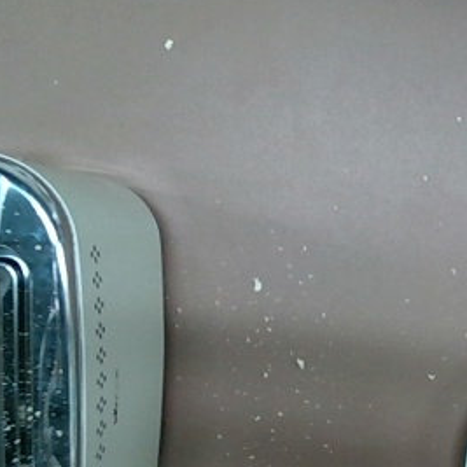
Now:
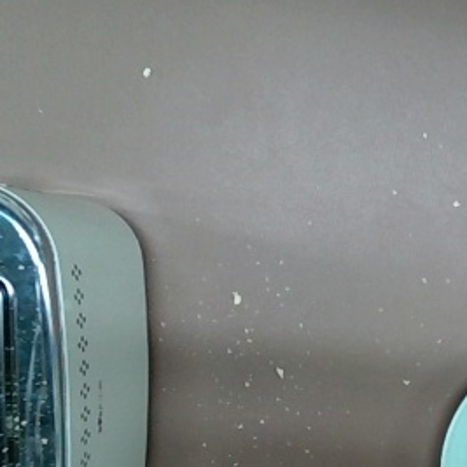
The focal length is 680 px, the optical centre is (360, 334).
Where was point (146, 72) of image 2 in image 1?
[167, 44]
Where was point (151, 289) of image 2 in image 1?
[168, 273]
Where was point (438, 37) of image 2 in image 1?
out of view
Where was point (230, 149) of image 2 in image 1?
[254, 128]
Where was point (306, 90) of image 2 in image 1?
[336, 67]
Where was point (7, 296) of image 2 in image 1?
[22, 277]
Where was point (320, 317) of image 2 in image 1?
[344, 307]
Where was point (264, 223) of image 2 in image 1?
[288, 206]
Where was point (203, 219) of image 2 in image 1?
[224, 201]
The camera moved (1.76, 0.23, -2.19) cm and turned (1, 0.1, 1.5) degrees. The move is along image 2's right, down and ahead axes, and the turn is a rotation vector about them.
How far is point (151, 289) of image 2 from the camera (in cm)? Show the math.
Same point in image 1: (168, 273)
Lens distortion: small
Corrected for the turn = (168, 273) rotated by (-1, -0.1, -1.5) degrees = (166, 290)
Parallax in x = 166 − 151 = 15 px
Pixels from centre = 166 − 360 = -194 px
Depth = (focal length × move right − pixels from centre × move ahead) / parallax = (680 × 1.76 − (-194) × (-2.19)) / 15 = (1196.8 − 424.86) / 15 = 771.94 / 15 = 51.5 cm
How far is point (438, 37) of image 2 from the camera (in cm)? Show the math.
Same point in image 1: out of view, so can't triangulate
Estimated depth ≈ 49.9 cm
